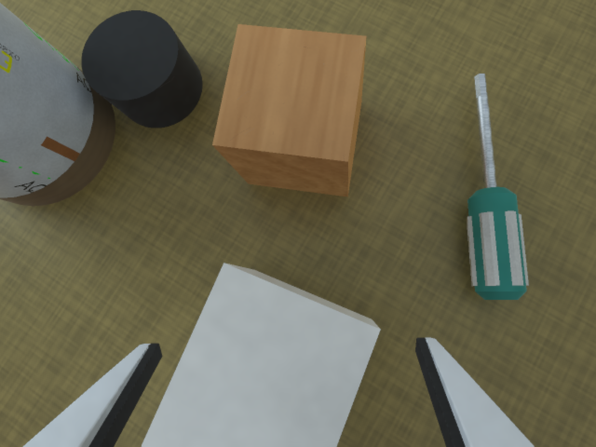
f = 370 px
how far ahead of the gripper tips is the cube at pixel (292,108) along its axis
Report lengths in cm. No need to be exact.
5 cm

How far do I shift left or right to line up with the cap at pixel (142,69)? Report lengths in cm. No need to be exact.
6 cm left

What move in the gripper's own frame would carry the fingertips to the screwdriver at pixel (494,223)? Report lengths in cm. No need to be exact.
7 cm right / 1 cm up / 5 cm forward

Is the block at pixel (264,369) on the gripper's line, within 0.7 cm? Reply YES or NO.
NO

In gripper coordinates, how is pixel (175,379) offset from the fingertips? Report lengths in cm. No need to be exact.
3 cm left / 2 cm down / 1 cm forward

State whether pixel (436,310) appears left or right of the gripper.
Right

Tell me the horizontal and vertical moves to align the end effector with pixel (67,65). Report lengths in cm. No need to be exact.
9 cm left / 7 cm up

